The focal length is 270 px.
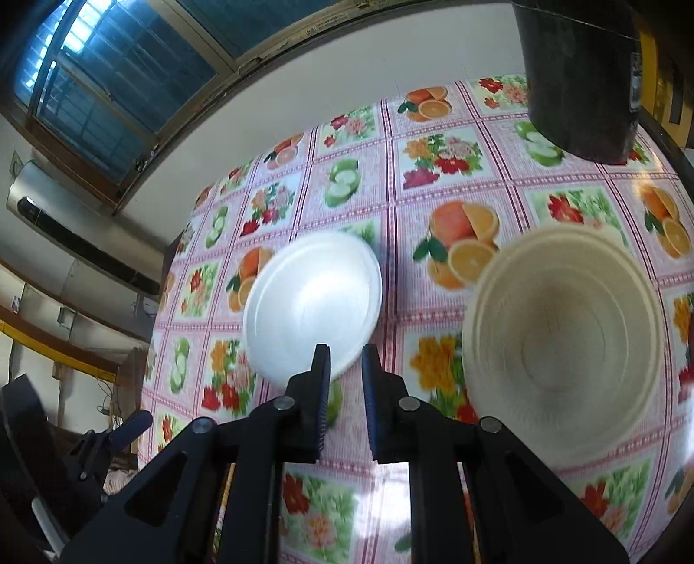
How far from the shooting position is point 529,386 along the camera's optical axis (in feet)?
0.457

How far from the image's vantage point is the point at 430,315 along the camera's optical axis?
196 mm

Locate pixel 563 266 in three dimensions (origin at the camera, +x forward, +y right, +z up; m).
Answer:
(0.139, 0.152, 0.014)

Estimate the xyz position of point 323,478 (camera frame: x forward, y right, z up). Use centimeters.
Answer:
(17.6, -1.6, -15.6)

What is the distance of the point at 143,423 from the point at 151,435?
0.664 ft

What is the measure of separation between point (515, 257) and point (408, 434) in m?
0.126

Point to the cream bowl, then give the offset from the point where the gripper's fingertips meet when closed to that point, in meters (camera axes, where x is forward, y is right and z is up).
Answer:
(564, 342), offset (0.007, 0.153, -0.003)

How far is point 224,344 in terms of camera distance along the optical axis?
293 millimetres

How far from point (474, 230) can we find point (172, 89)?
4.985 ft

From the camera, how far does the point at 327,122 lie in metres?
0.383

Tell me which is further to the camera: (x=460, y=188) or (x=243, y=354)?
(x=243, y=354)

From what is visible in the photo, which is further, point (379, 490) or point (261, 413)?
point (379, 490)

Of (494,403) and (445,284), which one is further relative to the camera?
(445,284)

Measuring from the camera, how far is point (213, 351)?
0.977 feet

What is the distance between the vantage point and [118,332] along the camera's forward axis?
141.6 centimetres

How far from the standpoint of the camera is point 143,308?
171.9cm

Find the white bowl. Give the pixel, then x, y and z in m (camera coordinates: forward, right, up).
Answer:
(312,304), at (0.239, -0.029, -0.016)

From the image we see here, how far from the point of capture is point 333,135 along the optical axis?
0.361 m

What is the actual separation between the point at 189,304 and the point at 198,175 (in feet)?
3.823

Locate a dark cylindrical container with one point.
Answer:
(577,79)
